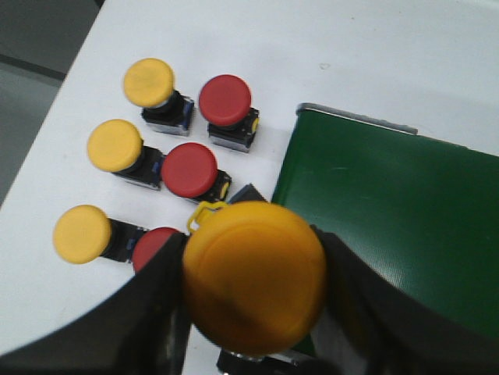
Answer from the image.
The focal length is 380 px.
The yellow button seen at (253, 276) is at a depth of 10.0cm.
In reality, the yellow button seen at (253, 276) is 3.8cm wide.
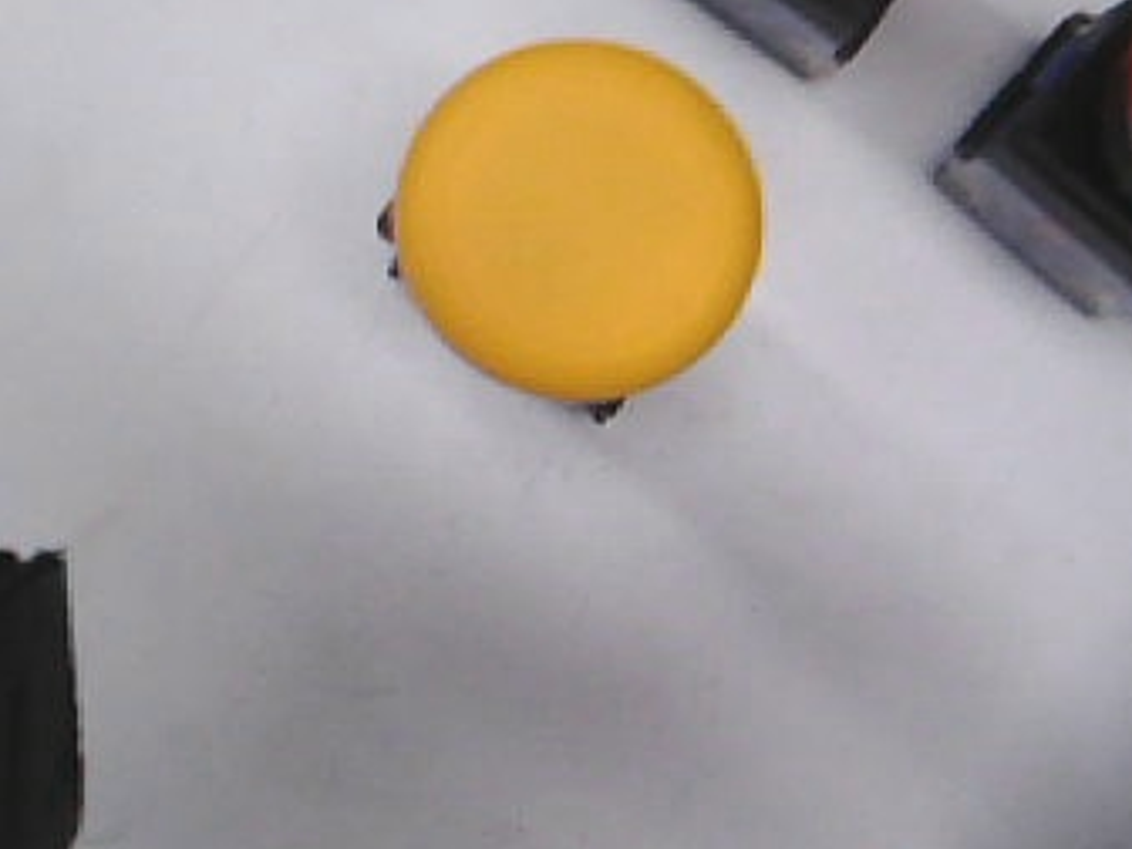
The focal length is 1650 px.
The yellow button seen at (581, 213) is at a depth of 17.3cm.
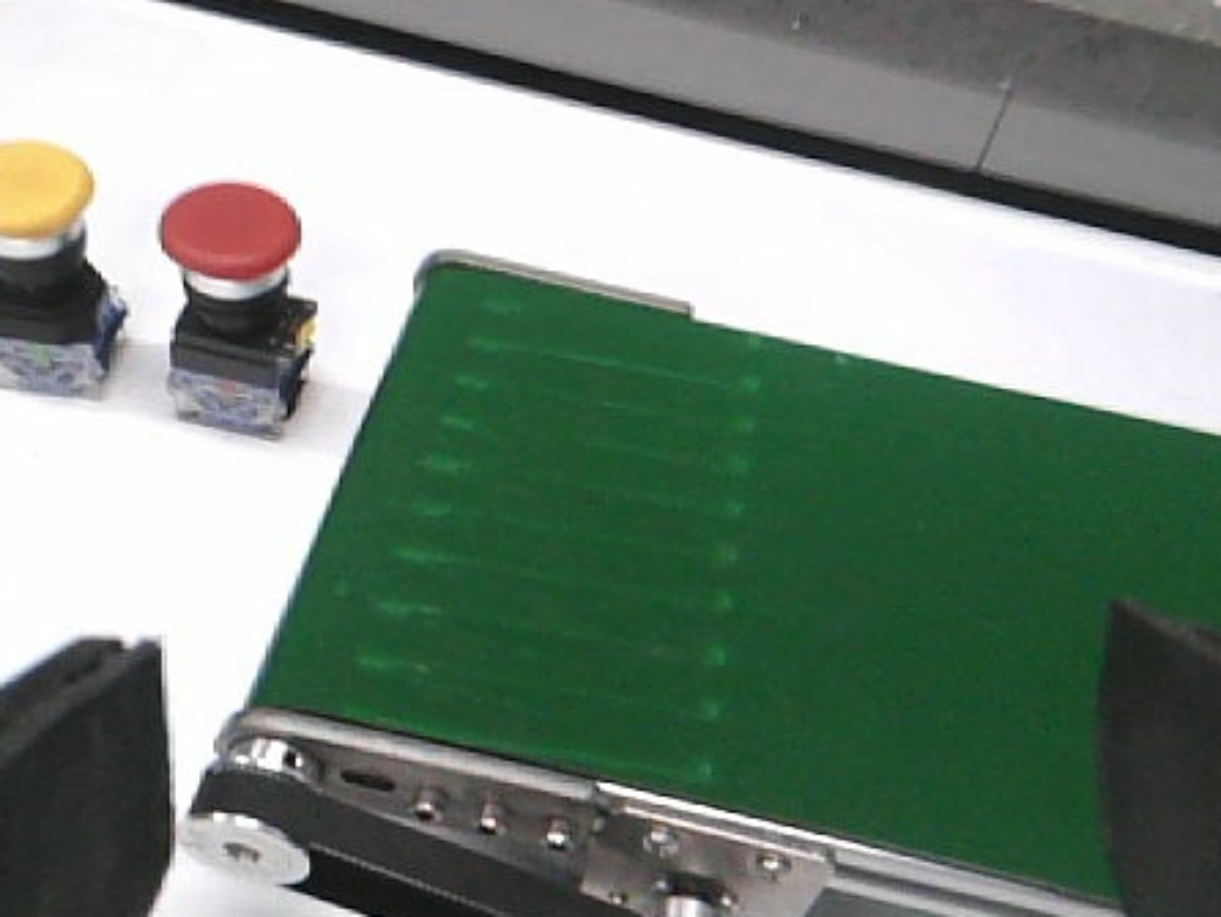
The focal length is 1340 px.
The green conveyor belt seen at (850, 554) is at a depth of 33.8cm.
